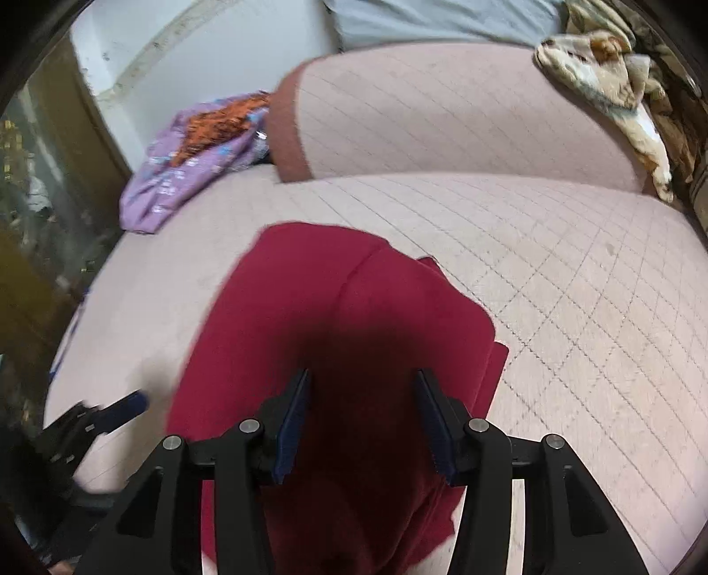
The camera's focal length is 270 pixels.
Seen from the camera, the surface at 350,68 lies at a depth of 32.0 centimetres.
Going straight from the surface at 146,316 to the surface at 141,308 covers 2.8 centimetres.
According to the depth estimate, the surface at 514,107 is 26.8 centimetres from the camera.
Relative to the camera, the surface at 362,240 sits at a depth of 17.3 centimetres.
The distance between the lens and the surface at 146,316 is 29.8 centimetres.
